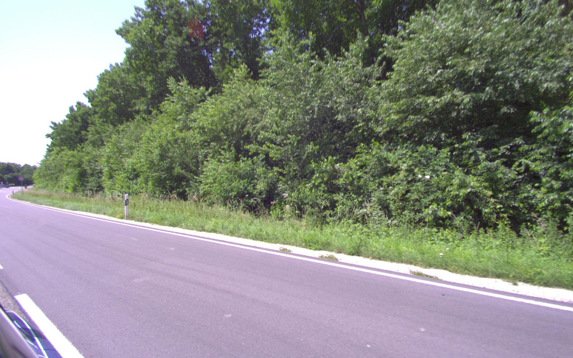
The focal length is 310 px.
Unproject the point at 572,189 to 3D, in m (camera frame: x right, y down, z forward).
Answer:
(7.32, 0.25, 8.11)

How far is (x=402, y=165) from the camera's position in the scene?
10797mm

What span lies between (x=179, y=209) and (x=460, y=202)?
11.0 m

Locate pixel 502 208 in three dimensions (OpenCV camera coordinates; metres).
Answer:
(6.01, 0.80, 8.78)

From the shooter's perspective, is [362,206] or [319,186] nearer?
[362,206]

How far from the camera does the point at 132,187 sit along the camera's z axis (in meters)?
22.9

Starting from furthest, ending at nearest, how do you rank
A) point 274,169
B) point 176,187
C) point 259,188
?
point 176,187
point 274,169
point 259,188

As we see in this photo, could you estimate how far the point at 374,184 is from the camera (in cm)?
1094

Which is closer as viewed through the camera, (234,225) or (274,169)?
(234,225)

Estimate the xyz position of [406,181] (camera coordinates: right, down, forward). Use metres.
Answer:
(3.89, 0.09, 10.25)

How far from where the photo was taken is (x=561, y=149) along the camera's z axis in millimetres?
8317

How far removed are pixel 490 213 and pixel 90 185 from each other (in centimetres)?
3559

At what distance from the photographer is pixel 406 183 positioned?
10212 millimetres

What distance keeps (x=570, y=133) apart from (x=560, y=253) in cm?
542

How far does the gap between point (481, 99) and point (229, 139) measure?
38.8 ft

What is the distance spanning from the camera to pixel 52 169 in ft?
157

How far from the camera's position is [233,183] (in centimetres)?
1478

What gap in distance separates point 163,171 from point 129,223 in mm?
7856

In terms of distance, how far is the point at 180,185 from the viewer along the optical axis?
63.0 feet

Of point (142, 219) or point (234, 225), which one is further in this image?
point (142, 219)

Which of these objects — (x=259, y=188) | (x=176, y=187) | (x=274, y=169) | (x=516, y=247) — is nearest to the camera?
(x=516, y=247)

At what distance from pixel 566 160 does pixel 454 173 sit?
2.62 meters

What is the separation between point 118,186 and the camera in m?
23.5
